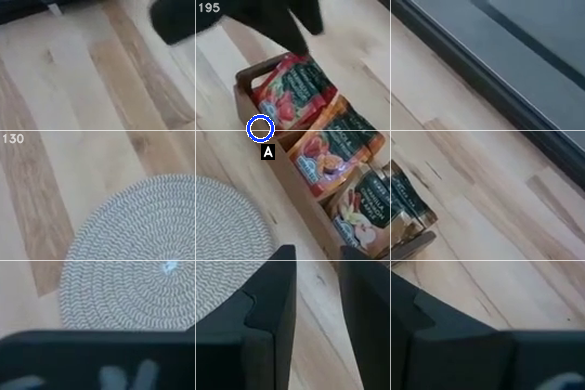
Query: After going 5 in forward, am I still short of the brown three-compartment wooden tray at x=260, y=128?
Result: yes
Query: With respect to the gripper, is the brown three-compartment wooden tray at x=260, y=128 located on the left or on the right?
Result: left
